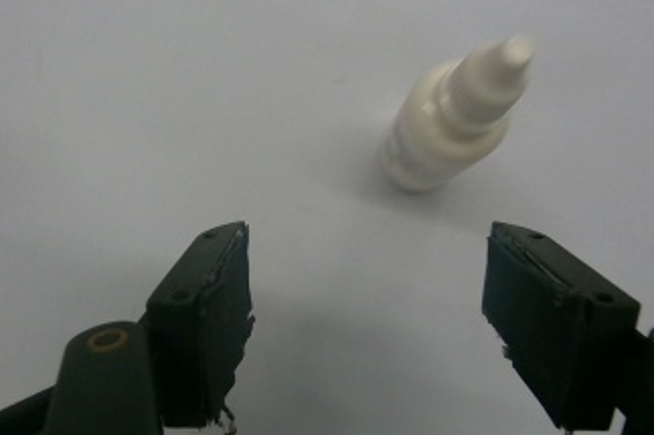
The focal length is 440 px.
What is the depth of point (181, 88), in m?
0.17
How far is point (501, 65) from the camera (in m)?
0.10
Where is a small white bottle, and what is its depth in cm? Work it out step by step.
Location: (450, 126)
Edges: (435, 69), (489, 152)
Apparent size = √((489 − 435)² + (152 − 69)²) = 99 px
True size ≈ 2.9 cm
Depth = focal length × true size / apparent size = 440 × 2.9 / 99 = 12.9 cm
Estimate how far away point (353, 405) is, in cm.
16.5
